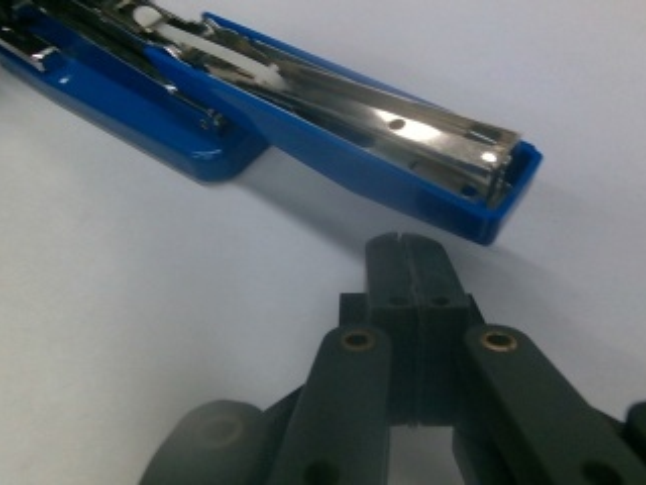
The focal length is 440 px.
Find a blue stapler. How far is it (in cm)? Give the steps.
Pixel: (204, 91)
Edge pixels: (233, 174), (283, 46)
Apparent span = sqrt((283 - 233)**2 + (174 - 46)**2) = 137 px
Physical span ~ 4.2 cm
Distance = focal length * physical span / apparent span = 440 * 4.2 / 137 = 13.5 cm
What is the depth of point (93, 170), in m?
0.146
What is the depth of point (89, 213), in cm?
13.6
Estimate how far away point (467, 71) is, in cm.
17.0
